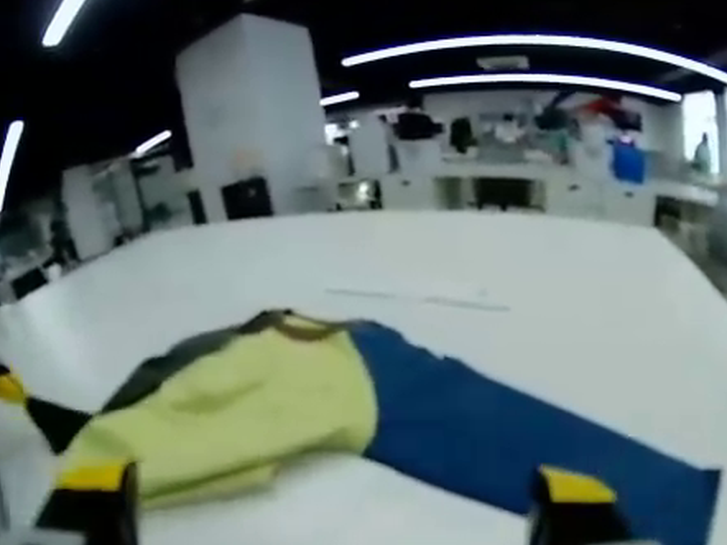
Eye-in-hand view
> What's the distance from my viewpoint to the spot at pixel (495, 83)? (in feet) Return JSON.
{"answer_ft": 17.8}
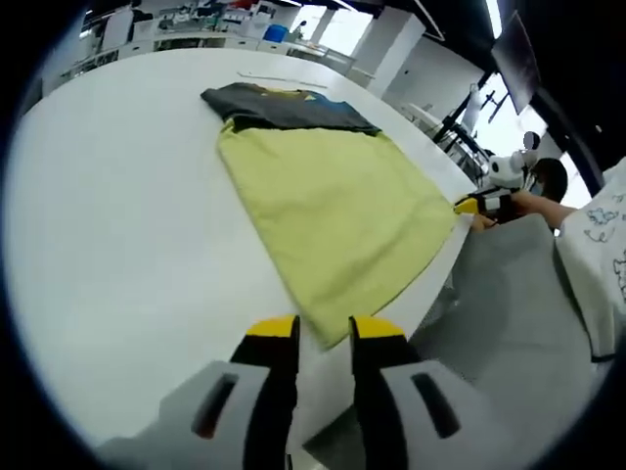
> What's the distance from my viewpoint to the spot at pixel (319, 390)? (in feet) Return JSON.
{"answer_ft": 0.3}
